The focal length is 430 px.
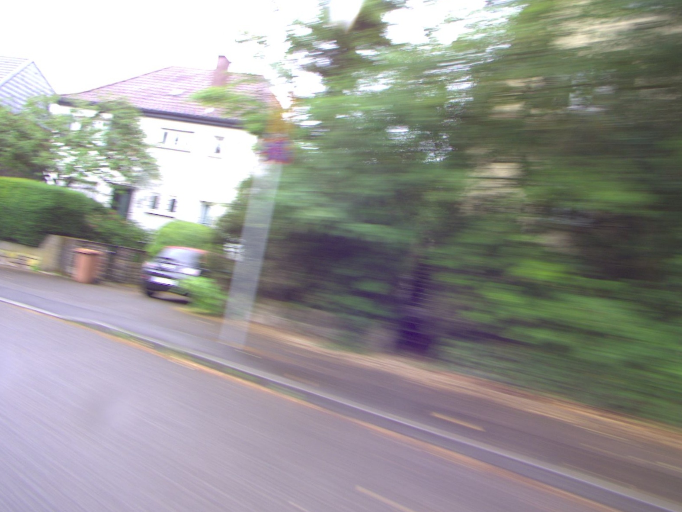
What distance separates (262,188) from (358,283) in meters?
2.96

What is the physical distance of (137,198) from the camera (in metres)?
19.3

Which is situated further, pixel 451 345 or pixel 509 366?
pixel 451 345

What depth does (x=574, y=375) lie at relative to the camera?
5903 mm

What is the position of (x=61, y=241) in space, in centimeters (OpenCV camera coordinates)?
(-804, -39, 1266)

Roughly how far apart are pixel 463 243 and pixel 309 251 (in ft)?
10.6

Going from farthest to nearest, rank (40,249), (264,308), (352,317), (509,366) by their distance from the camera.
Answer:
(40,249)
(264,308)
(352,317)
(509,366)

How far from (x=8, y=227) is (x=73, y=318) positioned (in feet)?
25.2

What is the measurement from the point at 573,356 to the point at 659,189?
3186 mm

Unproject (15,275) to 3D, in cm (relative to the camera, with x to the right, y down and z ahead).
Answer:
(-874, 51, 1186)

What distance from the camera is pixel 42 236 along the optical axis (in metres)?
12.9

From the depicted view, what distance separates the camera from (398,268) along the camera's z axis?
32.5 ft

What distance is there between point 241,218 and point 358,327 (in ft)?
11.4

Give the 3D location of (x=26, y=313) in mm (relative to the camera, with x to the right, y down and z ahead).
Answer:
(-5355, 959, 7481)

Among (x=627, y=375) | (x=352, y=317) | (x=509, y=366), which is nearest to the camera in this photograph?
(x=627, y=375)

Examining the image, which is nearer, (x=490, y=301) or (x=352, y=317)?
(x=490, y=301)

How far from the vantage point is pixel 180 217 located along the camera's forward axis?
18.8 meters

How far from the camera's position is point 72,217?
42.5ft

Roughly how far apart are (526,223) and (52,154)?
15356 mm

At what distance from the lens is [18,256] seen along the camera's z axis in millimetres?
13481

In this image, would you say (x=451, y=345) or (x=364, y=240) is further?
(x=364, y=240)

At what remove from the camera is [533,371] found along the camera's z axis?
20.3ft

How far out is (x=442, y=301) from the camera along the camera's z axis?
7042mm
